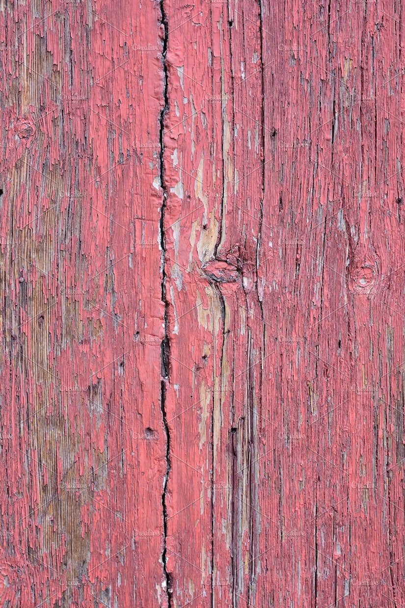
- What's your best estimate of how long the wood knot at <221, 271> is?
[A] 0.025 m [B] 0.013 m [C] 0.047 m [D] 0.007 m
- [A]
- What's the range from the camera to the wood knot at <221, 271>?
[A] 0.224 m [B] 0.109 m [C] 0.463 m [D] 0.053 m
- [C]
